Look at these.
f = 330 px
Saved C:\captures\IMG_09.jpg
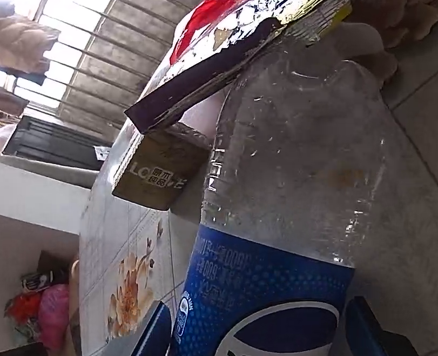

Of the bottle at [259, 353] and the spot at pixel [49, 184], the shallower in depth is the bottle at [259, 353].
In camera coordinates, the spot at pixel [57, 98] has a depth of 2.33 m.
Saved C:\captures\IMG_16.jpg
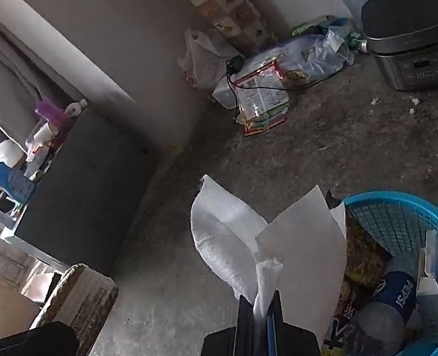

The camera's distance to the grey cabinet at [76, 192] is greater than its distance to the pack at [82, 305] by 1.00 m.
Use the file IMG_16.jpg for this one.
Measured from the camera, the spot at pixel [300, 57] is 1.03 m away.
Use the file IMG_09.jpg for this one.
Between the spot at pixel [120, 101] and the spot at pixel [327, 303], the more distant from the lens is the spot at pixel [120, 101].
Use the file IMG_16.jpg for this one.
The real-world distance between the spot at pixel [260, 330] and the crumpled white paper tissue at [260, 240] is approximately 0.04 m.
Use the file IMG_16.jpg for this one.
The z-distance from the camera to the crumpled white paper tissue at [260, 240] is 0.13 m.
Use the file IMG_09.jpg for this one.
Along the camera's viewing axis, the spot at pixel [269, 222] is 0.10 m out.
